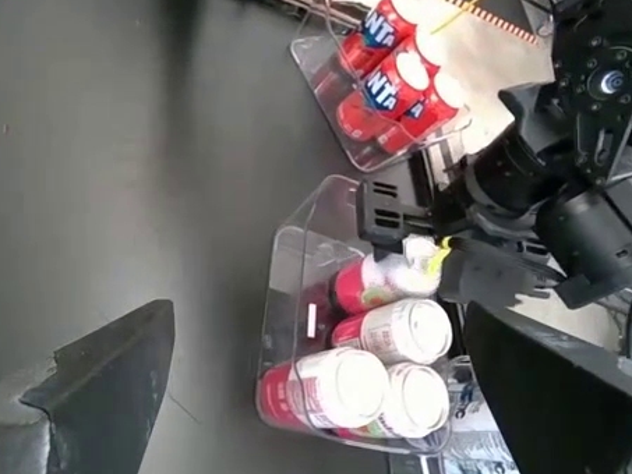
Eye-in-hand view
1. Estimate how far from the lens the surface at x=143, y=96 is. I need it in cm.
About 49.8 cm.
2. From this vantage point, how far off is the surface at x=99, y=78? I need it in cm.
About 47.2 cm.
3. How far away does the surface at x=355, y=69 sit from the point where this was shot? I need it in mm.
About 699 mm.
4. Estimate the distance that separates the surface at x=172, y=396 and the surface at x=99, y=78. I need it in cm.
About 34.2 cm.
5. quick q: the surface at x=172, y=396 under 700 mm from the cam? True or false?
True.
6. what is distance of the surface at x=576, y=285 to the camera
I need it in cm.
About 31.5 cm.
